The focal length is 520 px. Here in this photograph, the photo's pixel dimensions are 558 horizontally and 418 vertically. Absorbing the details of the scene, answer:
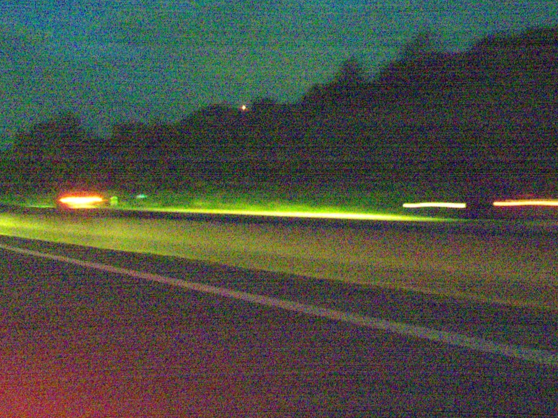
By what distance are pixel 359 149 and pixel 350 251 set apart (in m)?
35.2

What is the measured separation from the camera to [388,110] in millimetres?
48727

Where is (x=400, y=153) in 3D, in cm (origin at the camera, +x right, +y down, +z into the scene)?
(847, -375, 3519)

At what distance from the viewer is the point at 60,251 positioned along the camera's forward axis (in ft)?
47.8

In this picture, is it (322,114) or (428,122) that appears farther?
(322,114)

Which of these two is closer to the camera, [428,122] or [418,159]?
[418,159]

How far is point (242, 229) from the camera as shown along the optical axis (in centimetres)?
1050

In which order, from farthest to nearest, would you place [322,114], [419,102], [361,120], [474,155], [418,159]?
1. [322,114]
2. [361,120]
3. [419,102]
4. [418,159]
5. [474,155]

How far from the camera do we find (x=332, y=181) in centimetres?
4014

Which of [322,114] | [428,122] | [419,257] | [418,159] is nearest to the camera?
[419,257]

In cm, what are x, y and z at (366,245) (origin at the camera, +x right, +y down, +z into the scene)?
(139, 55, 806)

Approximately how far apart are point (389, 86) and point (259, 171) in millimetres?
15730

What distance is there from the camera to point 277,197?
44232 mm

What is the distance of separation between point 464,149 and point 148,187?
40756mm

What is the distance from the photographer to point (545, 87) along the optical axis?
36.8m

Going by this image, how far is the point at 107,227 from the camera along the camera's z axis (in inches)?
598

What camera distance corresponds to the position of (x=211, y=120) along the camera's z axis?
71354 mm

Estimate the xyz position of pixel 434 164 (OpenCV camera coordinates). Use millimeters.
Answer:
(10073, -2826, 32299)

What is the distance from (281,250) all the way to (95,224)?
26.5ft

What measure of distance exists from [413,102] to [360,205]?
55.3ft

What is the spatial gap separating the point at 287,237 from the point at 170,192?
51.6 metres

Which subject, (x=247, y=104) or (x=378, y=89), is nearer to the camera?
(x=378, y=89)

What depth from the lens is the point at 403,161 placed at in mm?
35228
